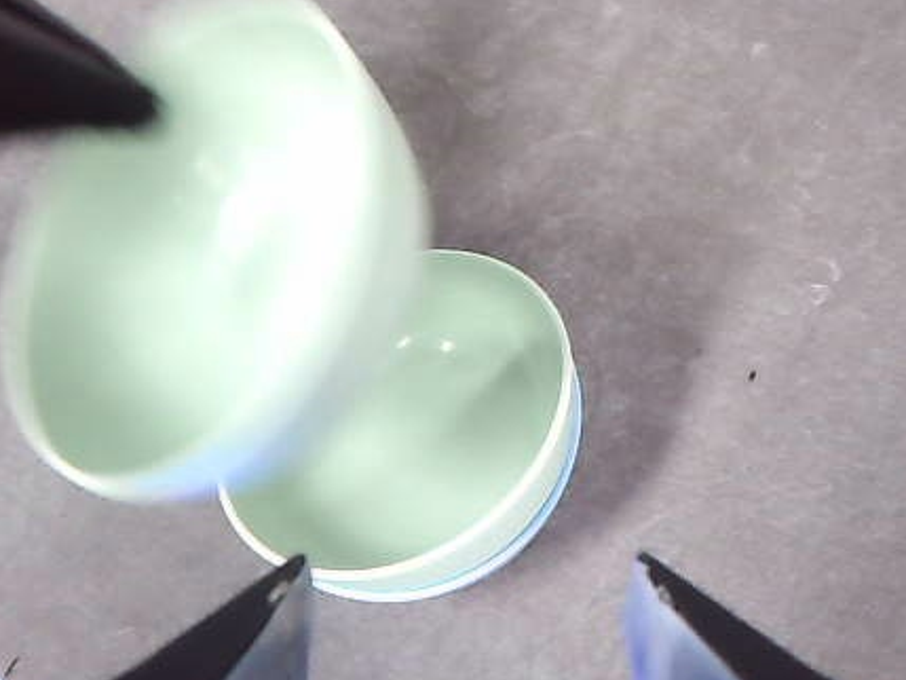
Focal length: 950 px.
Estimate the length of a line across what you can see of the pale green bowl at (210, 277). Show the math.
Real size ≈ 12.9 cm
Edges: (58, 467), (363, 68)
Size in the image = sqrt((363 - 58)^2 + (467 - 68)^2) = 502 px
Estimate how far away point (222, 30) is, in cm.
26.3
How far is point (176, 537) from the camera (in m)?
0.41
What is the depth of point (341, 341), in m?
0.23
